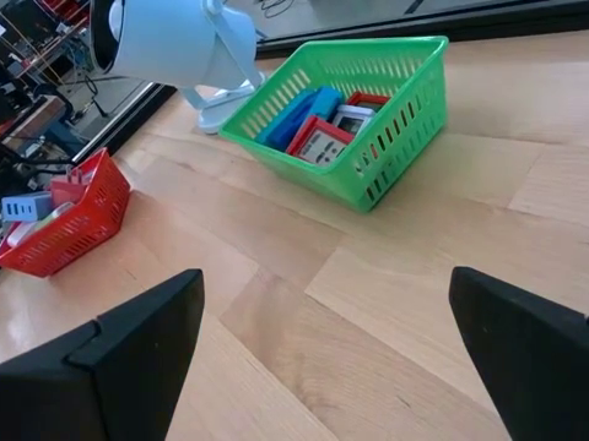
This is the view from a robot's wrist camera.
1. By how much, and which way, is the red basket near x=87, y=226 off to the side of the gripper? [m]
0.232m to the left
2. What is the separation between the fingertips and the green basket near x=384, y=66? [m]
Approx. 0.222m
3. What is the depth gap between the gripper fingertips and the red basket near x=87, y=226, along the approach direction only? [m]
Approx. 0.297m
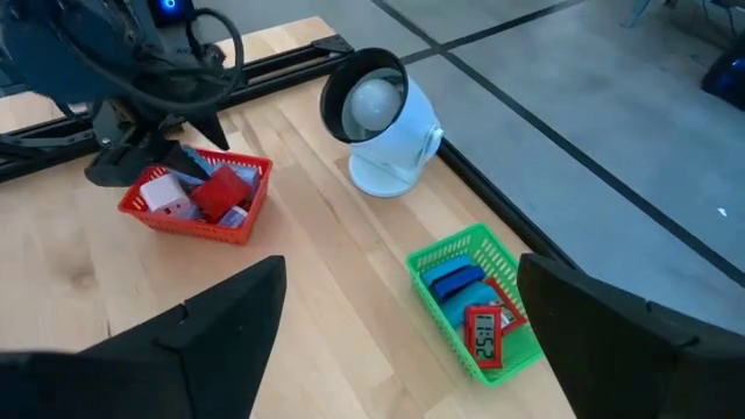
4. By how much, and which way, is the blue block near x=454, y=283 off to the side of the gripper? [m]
0.083m to the right
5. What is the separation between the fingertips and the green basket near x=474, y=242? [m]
Approx. 0.369m
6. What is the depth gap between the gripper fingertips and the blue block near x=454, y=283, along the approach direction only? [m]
Approx. 0.273m
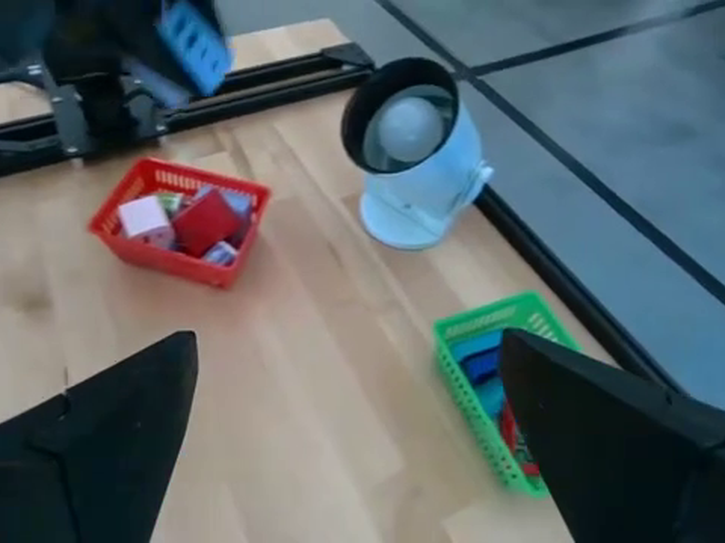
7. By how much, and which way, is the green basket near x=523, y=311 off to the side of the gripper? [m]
0.191m to the right
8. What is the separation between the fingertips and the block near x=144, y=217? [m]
Approx. 0.411m
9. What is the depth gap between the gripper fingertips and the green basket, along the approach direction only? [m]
Approx. 0.319m
